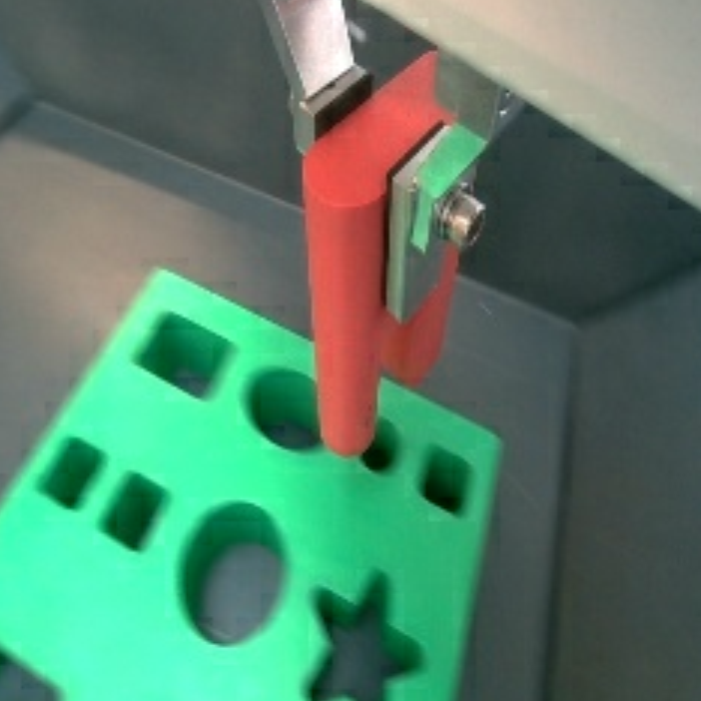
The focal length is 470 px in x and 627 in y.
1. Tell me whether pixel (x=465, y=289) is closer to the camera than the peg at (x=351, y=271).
No.
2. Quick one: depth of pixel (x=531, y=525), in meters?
Approximately 0.302m.
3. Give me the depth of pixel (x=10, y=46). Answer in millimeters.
Approximately 429mm.
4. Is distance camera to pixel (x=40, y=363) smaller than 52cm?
Yes.
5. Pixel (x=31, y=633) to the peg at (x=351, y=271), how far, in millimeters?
Approximately 202mm.
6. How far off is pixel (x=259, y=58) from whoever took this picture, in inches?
Approximately 13.5in.
